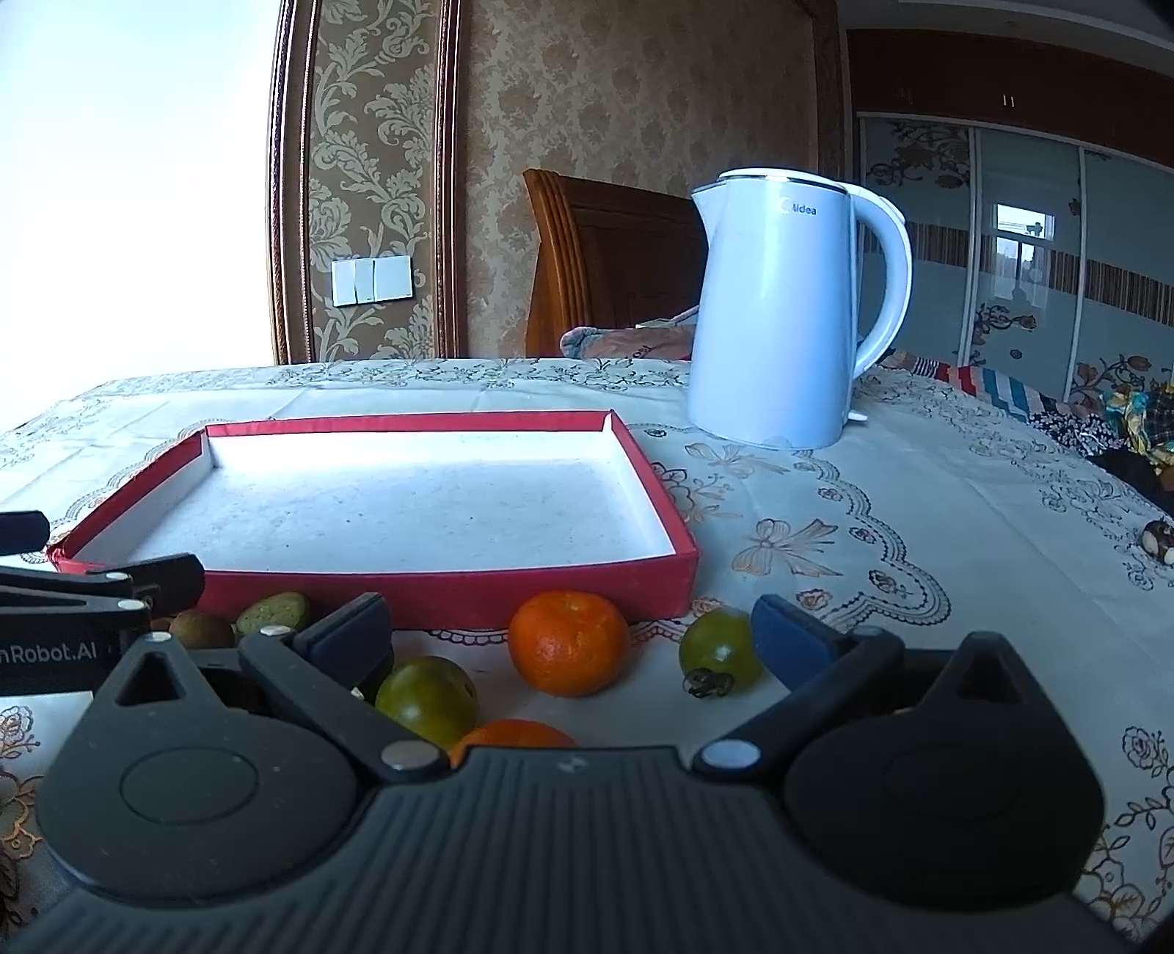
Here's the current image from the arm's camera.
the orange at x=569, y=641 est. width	44 mm.
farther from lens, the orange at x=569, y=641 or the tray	The tray.
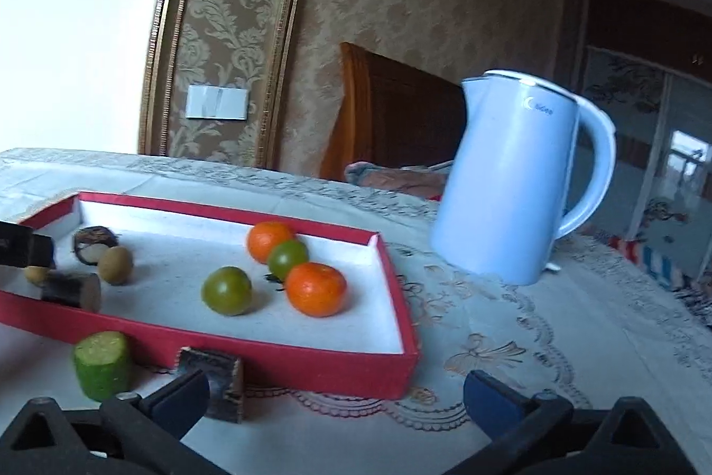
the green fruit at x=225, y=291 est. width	33 mm.
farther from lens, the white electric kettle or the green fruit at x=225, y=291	The white electric kettle.
